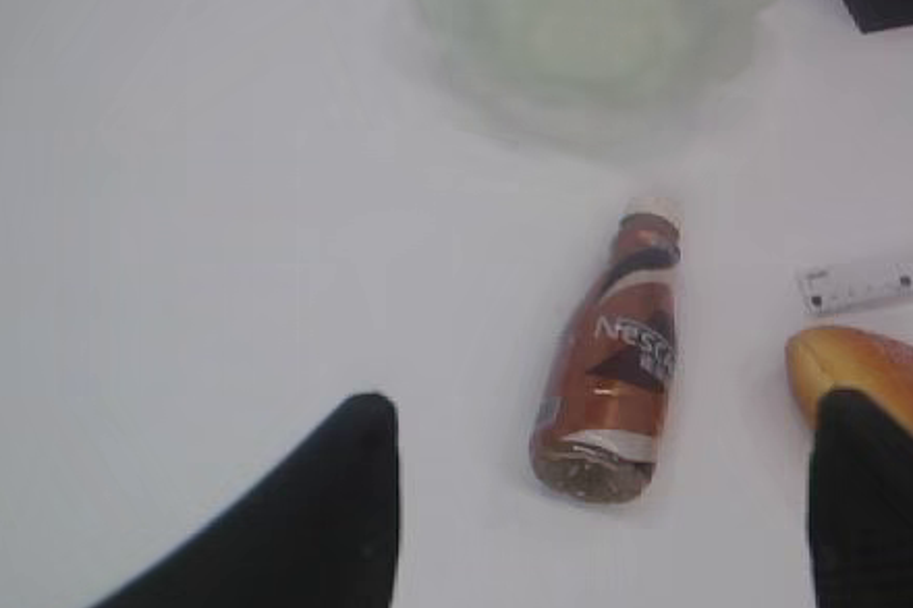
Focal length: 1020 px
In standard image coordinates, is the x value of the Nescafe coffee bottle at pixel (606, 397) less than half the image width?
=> no
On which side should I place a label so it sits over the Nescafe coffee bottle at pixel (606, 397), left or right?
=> right
